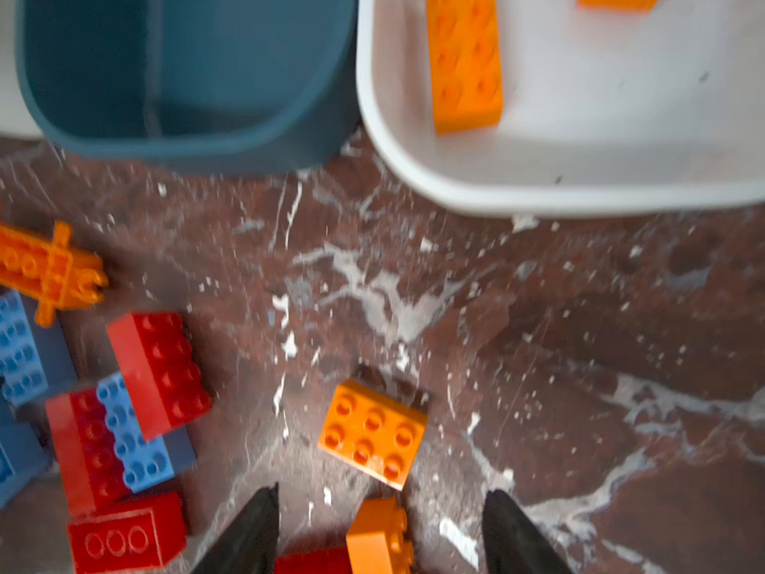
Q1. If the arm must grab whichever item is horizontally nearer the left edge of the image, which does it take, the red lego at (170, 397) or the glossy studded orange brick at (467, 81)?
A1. The red lego

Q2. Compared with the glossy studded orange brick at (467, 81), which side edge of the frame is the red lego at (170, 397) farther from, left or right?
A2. Right

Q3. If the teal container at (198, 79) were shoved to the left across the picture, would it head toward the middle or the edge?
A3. The edge

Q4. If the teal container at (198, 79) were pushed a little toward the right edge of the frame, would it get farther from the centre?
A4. No

